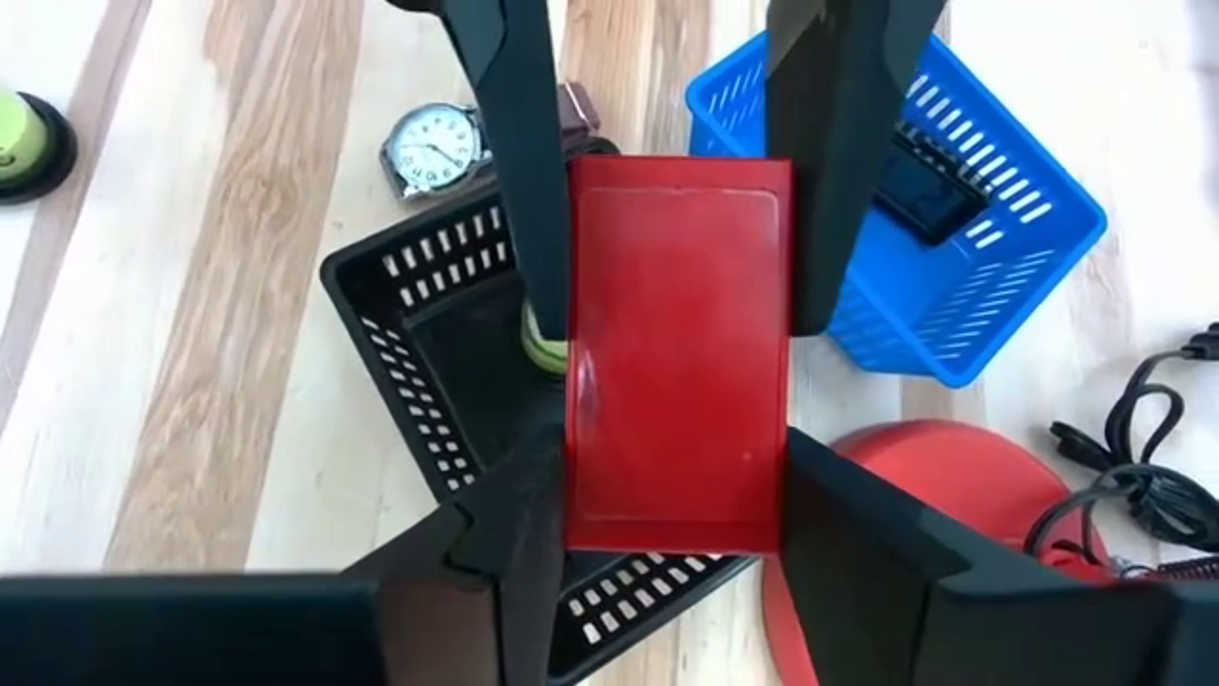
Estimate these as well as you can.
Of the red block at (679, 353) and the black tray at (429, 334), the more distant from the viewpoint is the black tray.
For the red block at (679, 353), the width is 33 millimeters.
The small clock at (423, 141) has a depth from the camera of 263 millimeters.
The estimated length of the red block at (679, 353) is 60 millimeters.
